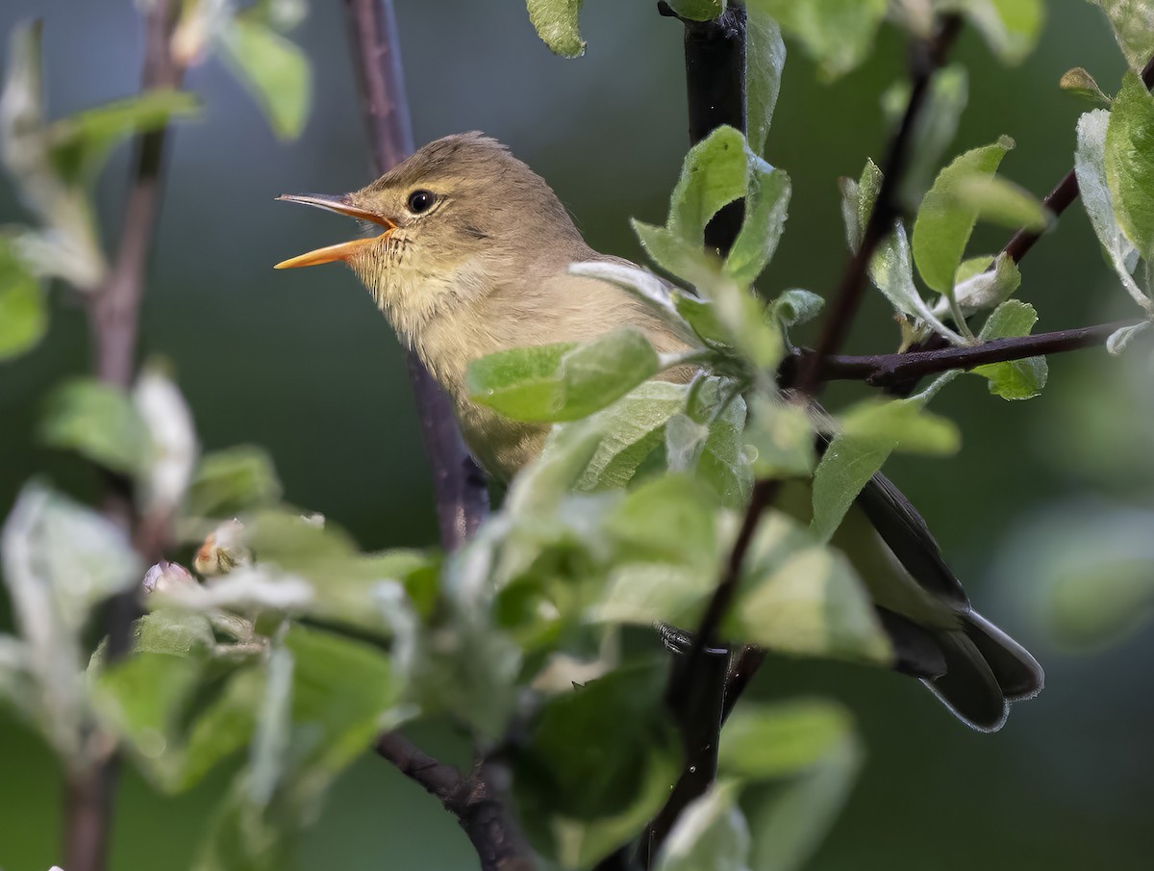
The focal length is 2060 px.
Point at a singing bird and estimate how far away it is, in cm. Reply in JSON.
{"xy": [524, 294], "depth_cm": 29.6}
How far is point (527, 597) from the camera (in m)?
0.133
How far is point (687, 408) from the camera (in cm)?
16.1
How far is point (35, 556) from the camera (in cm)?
12.9
